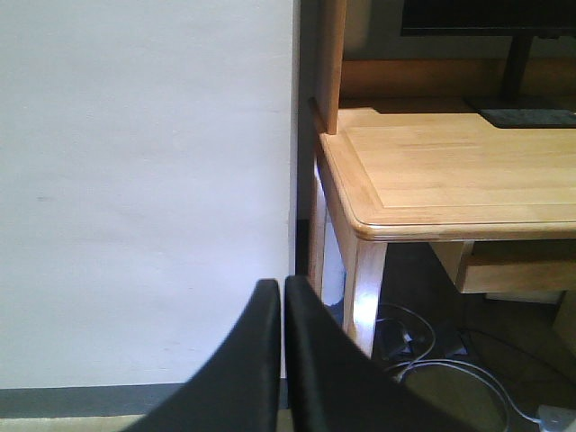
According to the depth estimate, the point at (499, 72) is 88.7 centimetres from the camera.
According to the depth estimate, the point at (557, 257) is 54.0 centimetres from the camera.
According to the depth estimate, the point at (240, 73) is 71.2 centimetres from the camera.
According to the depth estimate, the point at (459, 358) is 128.7 centimetres from the camera.
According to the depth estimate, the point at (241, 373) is 7.4 centimetres from the camera.
